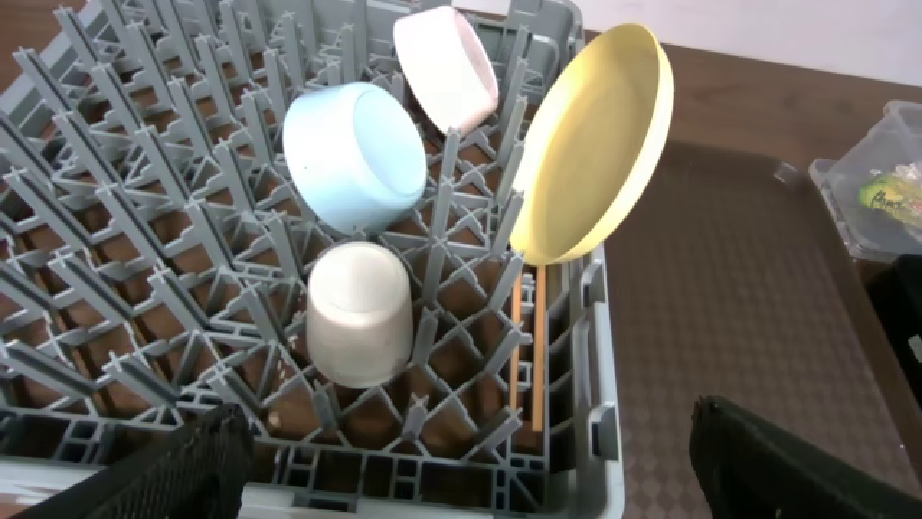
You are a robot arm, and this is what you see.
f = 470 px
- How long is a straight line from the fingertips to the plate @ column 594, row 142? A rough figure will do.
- 32 cm
